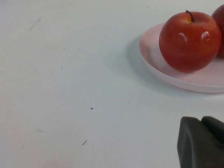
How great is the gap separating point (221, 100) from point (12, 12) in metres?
0.464

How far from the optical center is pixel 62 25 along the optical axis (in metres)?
0.460

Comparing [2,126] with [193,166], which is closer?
[193,166]

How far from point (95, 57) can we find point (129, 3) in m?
0.229

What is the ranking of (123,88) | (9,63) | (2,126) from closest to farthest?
1. (2,126)
2. (123,88)
3. (9,63)

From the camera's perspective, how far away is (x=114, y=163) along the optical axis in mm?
228

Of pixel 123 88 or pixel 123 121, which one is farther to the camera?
pixel 123 88

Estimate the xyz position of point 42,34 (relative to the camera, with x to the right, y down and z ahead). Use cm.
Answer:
(-13.3, -9.5, 43.4)

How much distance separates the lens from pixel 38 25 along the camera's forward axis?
18.19 inches

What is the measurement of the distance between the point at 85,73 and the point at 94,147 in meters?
0.129

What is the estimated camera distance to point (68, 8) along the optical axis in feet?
1.705

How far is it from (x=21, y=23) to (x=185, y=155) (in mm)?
456

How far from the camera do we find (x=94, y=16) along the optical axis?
19.17 inches

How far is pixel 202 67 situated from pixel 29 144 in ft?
0.787

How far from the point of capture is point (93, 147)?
0.797ft

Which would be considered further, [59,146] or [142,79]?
[142,79]

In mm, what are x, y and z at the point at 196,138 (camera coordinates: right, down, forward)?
(32, 21, 87)

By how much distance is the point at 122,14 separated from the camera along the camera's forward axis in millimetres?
489

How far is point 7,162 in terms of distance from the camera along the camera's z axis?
0.232m

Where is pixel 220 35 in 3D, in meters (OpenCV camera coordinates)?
(0.141, -0.063, 0.296)

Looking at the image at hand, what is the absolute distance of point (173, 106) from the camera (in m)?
0.284

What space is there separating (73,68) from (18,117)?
0.111m

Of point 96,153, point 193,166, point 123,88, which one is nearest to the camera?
point 193,166
